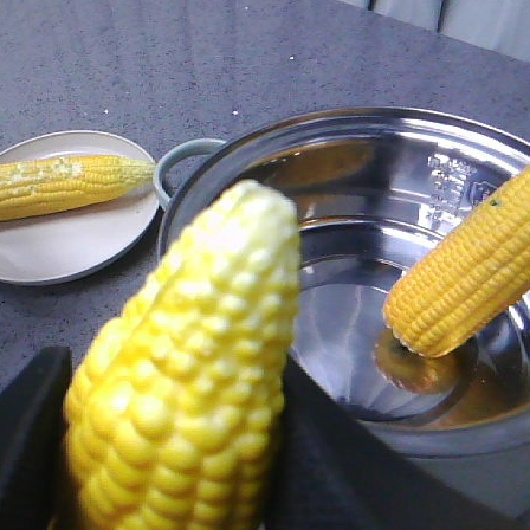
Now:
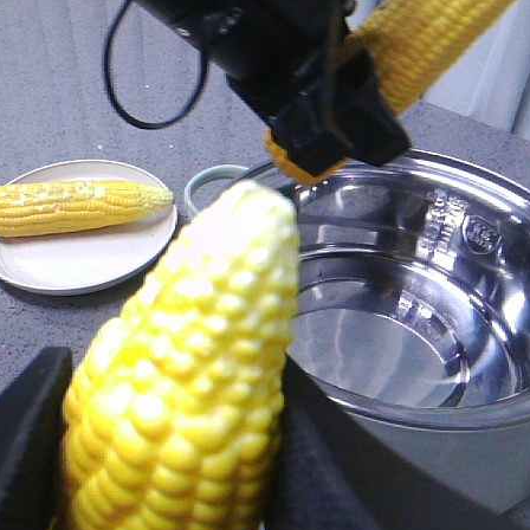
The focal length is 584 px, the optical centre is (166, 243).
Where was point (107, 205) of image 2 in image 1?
[85, 183]
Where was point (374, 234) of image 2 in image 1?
[371, 205]
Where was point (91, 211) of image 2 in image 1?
[69, 191]
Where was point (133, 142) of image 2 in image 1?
[120, 106]
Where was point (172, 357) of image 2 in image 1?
moved
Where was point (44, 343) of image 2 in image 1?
[23, 338]
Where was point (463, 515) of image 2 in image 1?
on the gripper
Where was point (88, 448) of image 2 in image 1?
moved
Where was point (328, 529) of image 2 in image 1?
on the gripper
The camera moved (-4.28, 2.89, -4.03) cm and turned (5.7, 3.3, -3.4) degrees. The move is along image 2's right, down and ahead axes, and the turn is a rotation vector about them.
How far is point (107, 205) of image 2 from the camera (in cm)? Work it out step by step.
In image 1: (85, 183)
Lens distortion: small
Corrected for the turn = (85, 183) rotated by (-5.7, -3.3, 3.4) degrees = (53, 235)
Shift in x = 53 - 107 = -54 px
Pixels from centre = 53 - 166 = -113 px
Depth = (focal length · move right - pixels from centre · move ahead) / shift = (584 · (-4.28) - (-113) · (-4.03)) / (-54) = (-2499.52 - 455.39) / (-54) = -2954.91 / (-54) = 54.7 cm
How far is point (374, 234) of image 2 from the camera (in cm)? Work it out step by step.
In image 1: (371, 205)
Lens distortion: small
Corrected for the turn = (371, 205) rotated by (-5.7, -3.3, 3.4) degrees = (334, 274)
Shift in x = 334 - 374 = -40 px
Pixels from centre = 334 - 166 = 168 px
Depth = (focal length · move right - pixels from centre · move ahead) / shift = (584 · (-4.28) - 168 · (-4.03)) / (-40) = (-2499.52 - (-677.04)) / (-40) = -1822.48 / (-40) = 45.6 cm
